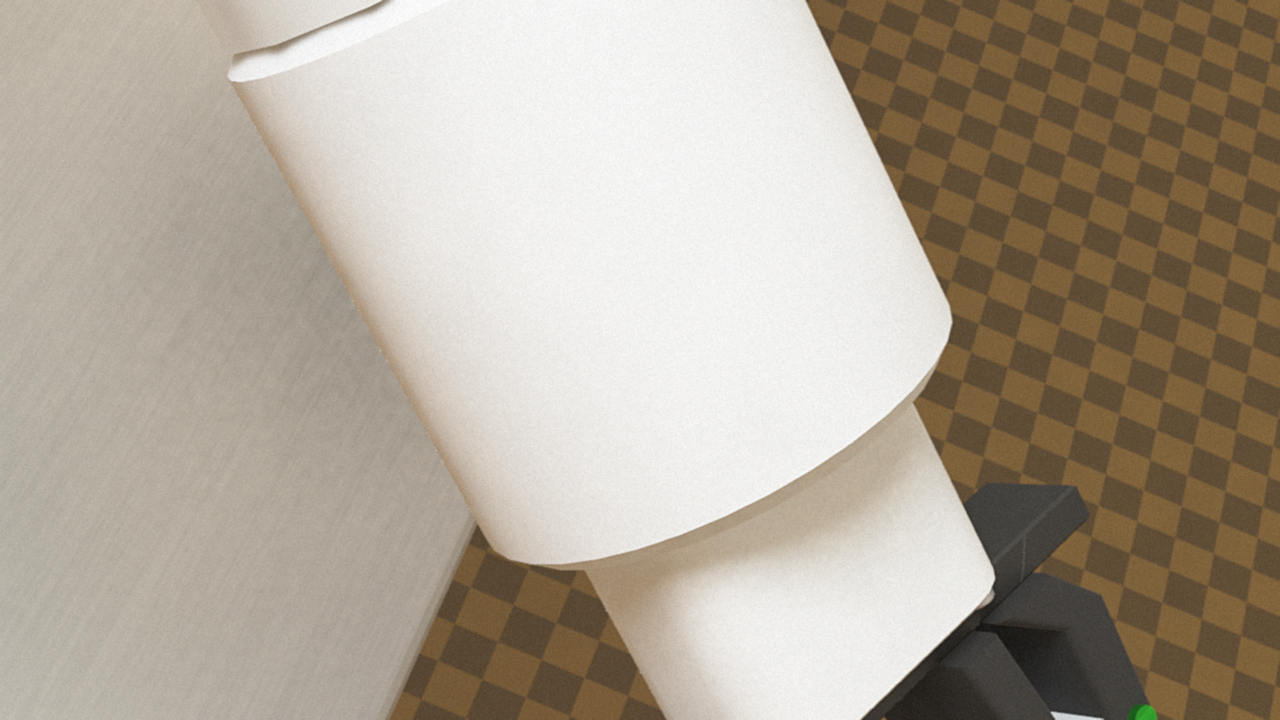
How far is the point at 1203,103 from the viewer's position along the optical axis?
2.05m

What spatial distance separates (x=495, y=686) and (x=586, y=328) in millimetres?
1281

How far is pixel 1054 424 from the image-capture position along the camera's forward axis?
1785 millimetres

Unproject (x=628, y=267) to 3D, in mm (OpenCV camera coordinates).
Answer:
(-1, -11, 269)

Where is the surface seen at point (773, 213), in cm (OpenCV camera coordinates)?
(1.6, -1.7, 27.4)

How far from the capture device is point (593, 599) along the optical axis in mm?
1589

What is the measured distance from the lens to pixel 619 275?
26.9cm

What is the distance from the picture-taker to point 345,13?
26.3 centimetres

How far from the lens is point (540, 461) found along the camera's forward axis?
0.924ft

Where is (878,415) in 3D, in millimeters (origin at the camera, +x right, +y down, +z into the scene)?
(29, 7, 283)

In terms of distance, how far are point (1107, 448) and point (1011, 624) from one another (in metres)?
1.49

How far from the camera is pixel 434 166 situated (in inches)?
10.50

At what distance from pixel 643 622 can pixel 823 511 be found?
0.090 ft

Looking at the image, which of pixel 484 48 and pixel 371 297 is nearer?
pixel 484 48

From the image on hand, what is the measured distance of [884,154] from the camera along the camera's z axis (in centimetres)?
191.1

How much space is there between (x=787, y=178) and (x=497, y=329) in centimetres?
3.8

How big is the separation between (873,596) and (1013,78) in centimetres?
174.3

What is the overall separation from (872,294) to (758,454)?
0.96 inches

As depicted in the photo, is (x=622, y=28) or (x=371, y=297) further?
(x=371, y=297)

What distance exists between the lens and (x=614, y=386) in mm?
274
